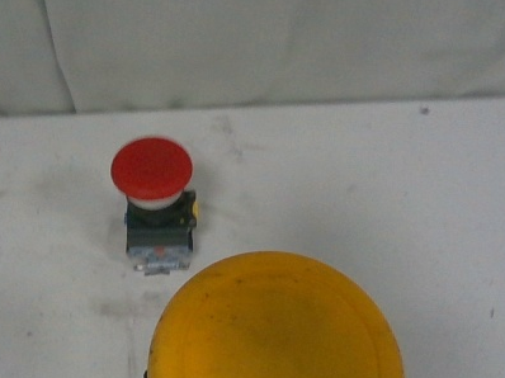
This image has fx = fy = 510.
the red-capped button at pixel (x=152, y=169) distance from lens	238 millimeters
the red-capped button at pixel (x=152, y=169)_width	38 millimeters
